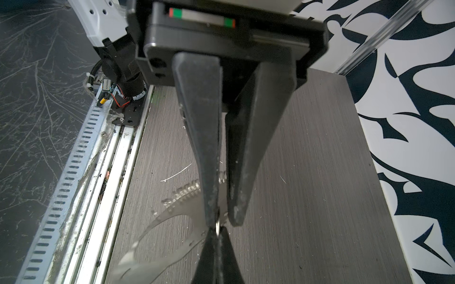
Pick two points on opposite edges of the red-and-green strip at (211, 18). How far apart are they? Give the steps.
Physical span ≈ 2.9 cm
Edge pixels: (169, 11), (235, 23)
Apparent span = √((235 − 169)² + (23 − 11)²) = 67 px
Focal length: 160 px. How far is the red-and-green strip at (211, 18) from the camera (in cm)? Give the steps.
Distance from the camera = focal length × physical span ÷ apparent span = 160 × 2.9 ÷ 67 = 6.9 cm
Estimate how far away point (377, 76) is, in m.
0.57
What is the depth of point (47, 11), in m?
0.47
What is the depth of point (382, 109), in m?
0.54
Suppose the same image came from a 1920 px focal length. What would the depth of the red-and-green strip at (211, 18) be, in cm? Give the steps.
Distance from the camera = focal length × physical span ÷ apparent span = 1920 × 2.9 ÷ 67 = 83.1 cm
